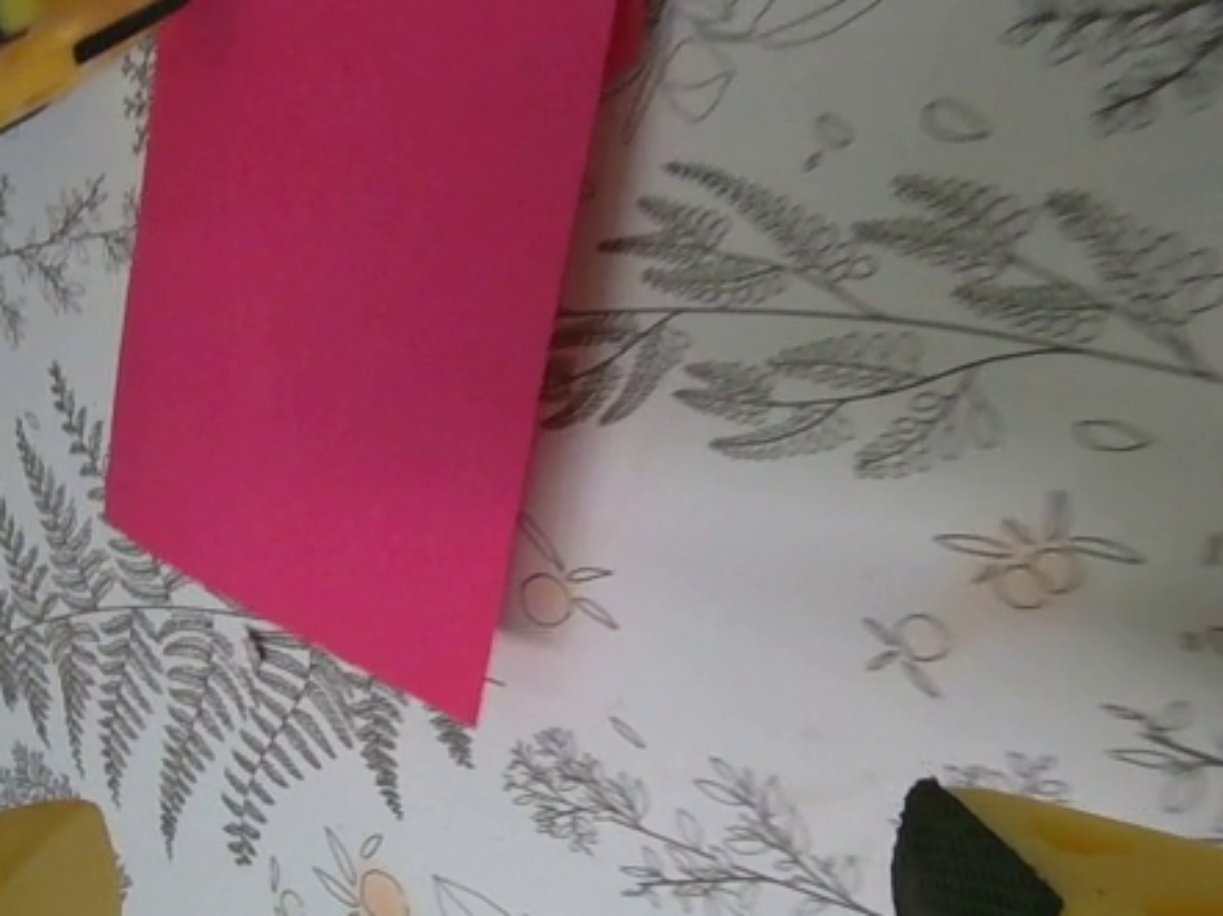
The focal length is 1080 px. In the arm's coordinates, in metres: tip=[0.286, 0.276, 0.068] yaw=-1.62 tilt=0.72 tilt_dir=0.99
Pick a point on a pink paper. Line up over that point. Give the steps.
Pink paper: pixel (377, 84)
Going straight down, the gripper lands at: (769, 674)
Gap right in the image ≈ -0.055 m
Gap up in the image ≈ 0.079 m
Image right, in the arm's axes = (cos(yaw), sin(yaw)) = (cos(-1.62), sin(-1.62)) = (-0.049, -0.999)
Image up, in the arm's axes = (-sin(yaw), cos(yaw)) = (0.999, -0.049)
Move = gap right * image right + gap up * image up = -0.055 * (-0.049, -0.999) + 0.079 * (0.999, -0.049) = (0.082, 0.051) m
New position = tip + move = (0.286, 0.276) + (0.082, 0.051) = (0.368, 0.327) m
Length of the move = sqrt(0.082^2 + 0.051^2) = 0.097 m
Already lined up (within 0.02 m)? 0.097 >= 0.02, so no
